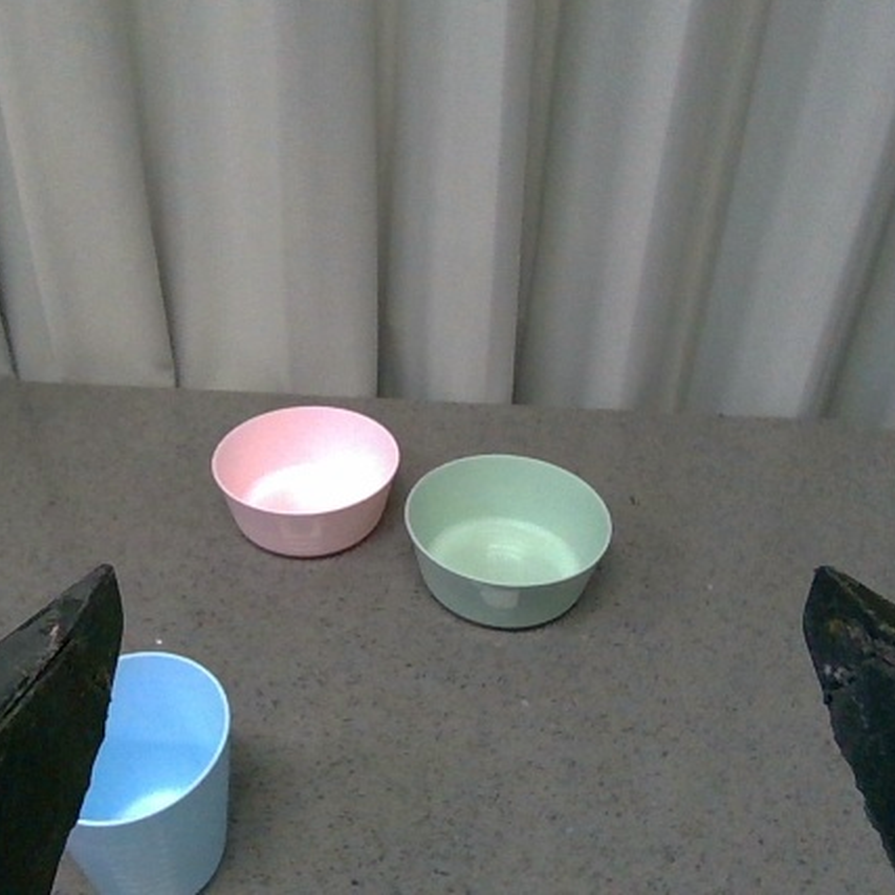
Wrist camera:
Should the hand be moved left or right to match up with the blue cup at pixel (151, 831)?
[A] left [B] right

A

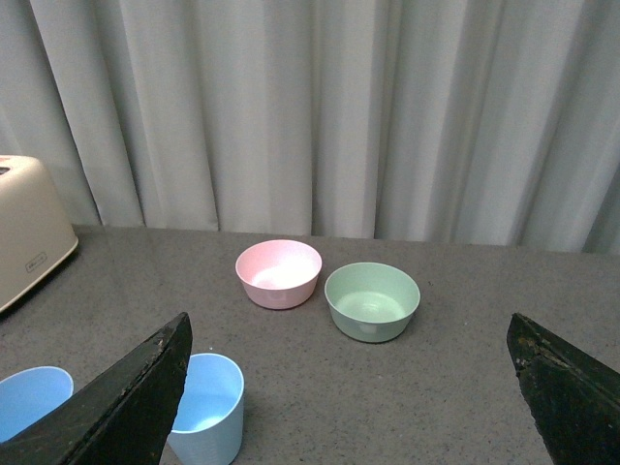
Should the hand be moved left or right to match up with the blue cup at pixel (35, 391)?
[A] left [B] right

A

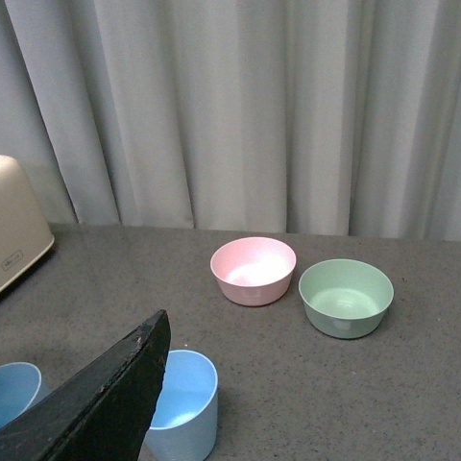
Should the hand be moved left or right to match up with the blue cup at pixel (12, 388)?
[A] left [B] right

A

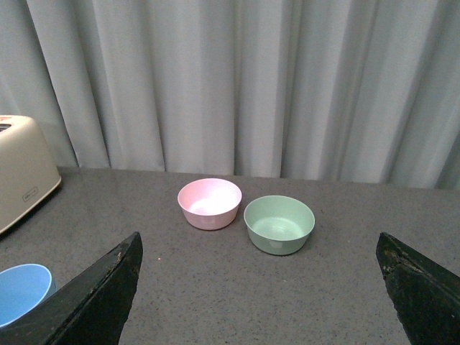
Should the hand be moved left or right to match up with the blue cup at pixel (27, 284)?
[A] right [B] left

B

